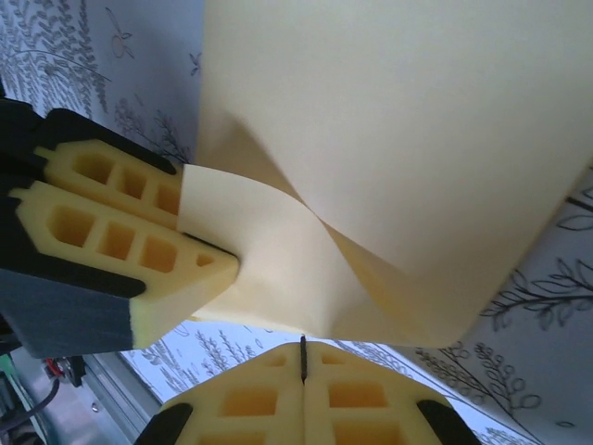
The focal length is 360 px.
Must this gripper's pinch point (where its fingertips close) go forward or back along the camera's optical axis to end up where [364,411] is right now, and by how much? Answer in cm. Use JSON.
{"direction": "back", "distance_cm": 3.4}

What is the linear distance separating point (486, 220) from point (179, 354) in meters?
0.170

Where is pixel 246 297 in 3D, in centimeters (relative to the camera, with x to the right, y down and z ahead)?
(-1.8, 2.5, 12.2)

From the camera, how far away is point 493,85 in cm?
6.4

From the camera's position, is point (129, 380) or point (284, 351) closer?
point (284, 351)

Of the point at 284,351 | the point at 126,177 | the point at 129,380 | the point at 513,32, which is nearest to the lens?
the point at 513,32

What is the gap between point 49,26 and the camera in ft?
0.554

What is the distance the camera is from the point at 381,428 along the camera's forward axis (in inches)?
2.27

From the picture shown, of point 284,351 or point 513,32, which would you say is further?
point 284,351

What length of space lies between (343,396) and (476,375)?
35 mm

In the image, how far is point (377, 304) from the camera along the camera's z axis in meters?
0.092

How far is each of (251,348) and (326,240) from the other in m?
0.069

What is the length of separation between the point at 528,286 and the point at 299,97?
6.6 cm

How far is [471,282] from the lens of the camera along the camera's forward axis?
0.253 feet

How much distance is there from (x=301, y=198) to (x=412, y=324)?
1.71 inches

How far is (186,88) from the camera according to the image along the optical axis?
0.390ft

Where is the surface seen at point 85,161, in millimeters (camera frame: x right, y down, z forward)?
(-62, -18, 104)

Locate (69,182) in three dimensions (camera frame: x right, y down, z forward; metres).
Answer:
(-0.061, -0.011, 0.096)

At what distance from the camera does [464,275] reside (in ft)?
0.255

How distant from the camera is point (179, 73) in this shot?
0.119 metres

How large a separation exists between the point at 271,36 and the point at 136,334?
90 mm

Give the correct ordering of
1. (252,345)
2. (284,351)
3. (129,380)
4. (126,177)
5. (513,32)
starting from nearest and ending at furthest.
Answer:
(513,32)
(284,351)
(126,177)
(252,345)
(129,380)

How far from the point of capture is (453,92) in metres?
0.069

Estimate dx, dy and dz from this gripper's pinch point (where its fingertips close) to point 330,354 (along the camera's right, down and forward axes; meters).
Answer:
(0.006, -0.006, -0.012)

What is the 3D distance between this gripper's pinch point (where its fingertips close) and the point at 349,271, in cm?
2.6

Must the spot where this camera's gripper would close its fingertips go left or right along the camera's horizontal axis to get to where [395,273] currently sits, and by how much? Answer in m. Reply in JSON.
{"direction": "right", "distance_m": 0.022}

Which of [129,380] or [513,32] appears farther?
[129,380]
